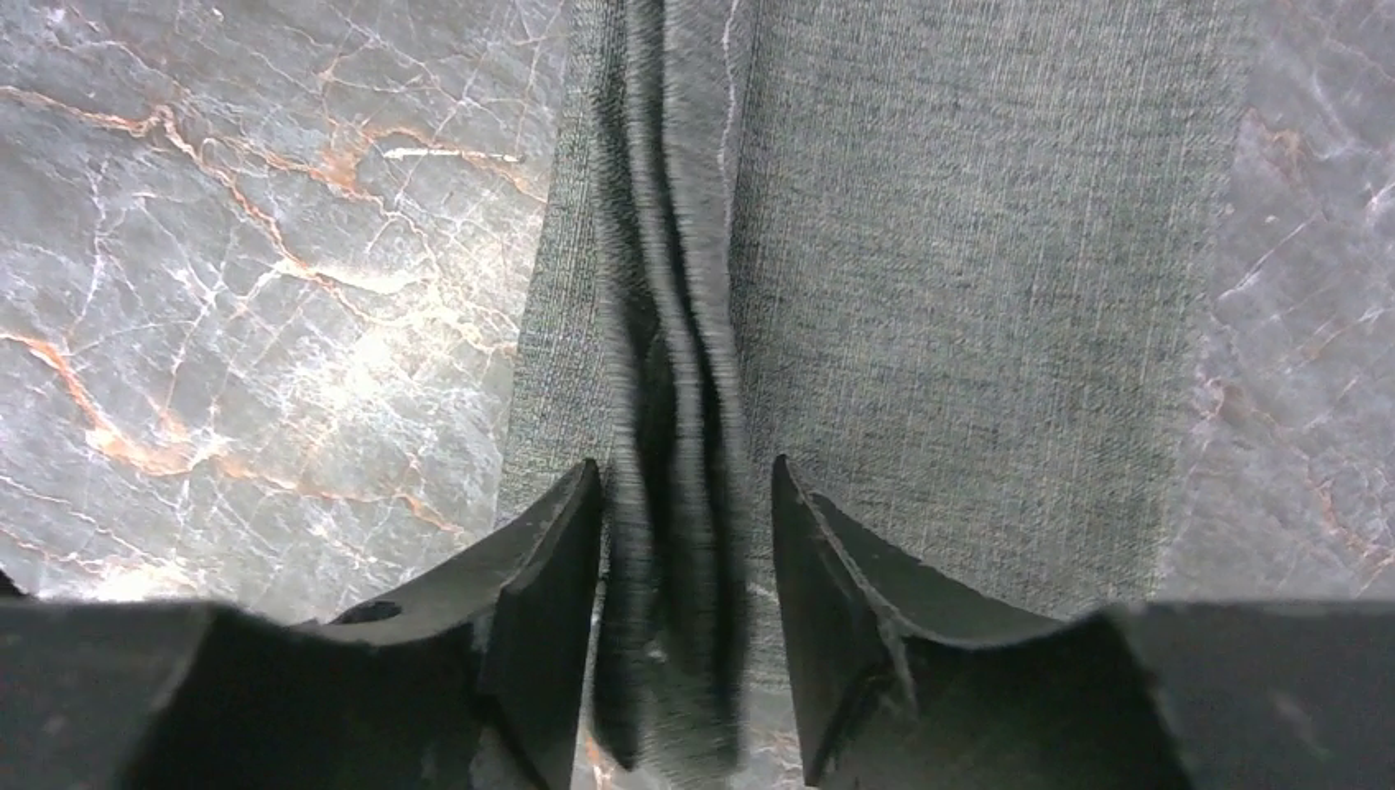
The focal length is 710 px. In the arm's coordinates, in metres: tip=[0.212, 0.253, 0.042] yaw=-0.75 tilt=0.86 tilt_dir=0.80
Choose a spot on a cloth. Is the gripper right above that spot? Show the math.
Cloth: at (884, 201)
Spot straight below the gripper: (685, 470)
Error right in the picture: about 0.050 m
Error up in the picture: about 0.065 m
Picture right, in the arm's axes = (cos(yaw), sin(yaw)) = (cos(-0.75), sin(-0.75)) = (0.732, -0.682)
Picture up, in the arm's axes = (-sin(yaw), cos(yaw)) = (0.682, 0.732)
Move = error right * picture right + error up * picture up = 0.050 * (0.732, -0.682) + 0.065 * (0.682, 0.732) = (0.081, 0.013) m
New position = tip + move = (0.212, 0.253) + (0.081, 0.013) = (0.293, 0.266) m
Distance to move = sqrt(0.081^2 + 0.013^2) = 0.082 m
Lined up (within 0.02 m)? 0.082 >= 0.02, so no
